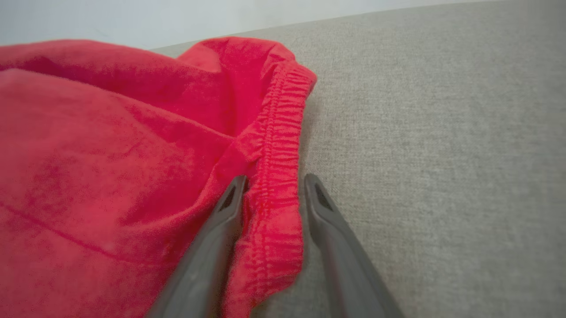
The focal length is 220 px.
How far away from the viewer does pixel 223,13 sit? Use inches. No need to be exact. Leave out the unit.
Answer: 18
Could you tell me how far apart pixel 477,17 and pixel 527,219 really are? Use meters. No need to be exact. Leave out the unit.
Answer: 0.17
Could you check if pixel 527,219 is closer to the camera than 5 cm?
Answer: no
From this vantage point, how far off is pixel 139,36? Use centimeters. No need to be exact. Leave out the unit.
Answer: 52
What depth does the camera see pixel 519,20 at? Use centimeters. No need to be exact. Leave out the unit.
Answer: 14
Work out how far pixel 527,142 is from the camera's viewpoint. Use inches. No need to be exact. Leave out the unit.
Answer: 3
